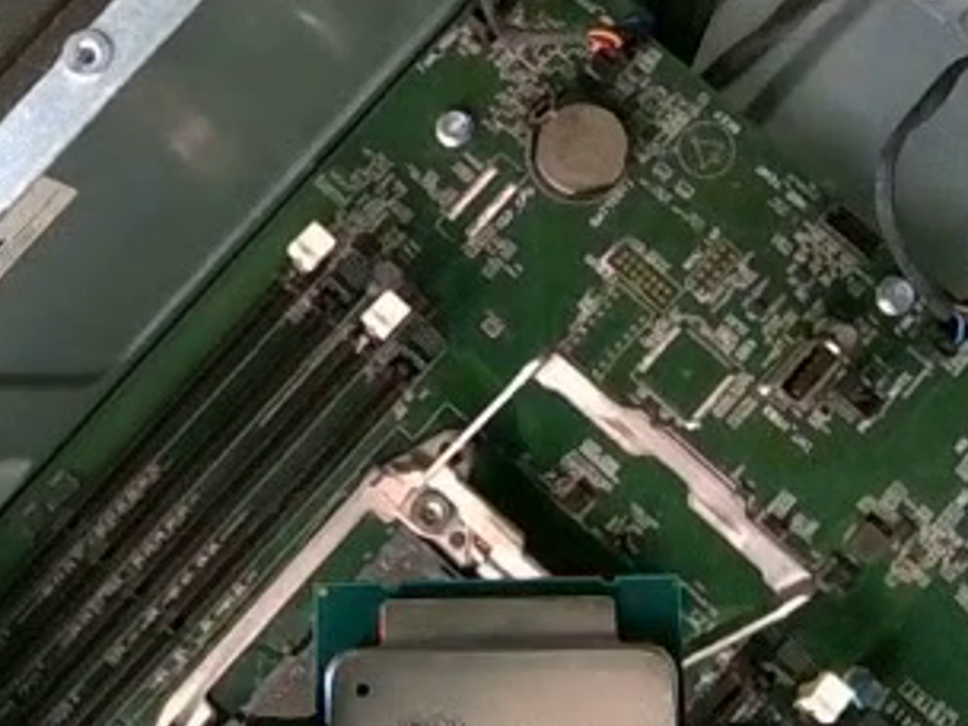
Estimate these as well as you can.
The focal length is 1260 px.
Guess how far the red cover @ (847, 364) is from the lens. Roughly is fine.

red cover not visible

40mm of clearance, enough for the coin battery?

yes

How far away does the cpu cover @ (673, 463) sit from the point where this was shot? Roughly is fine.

264mm

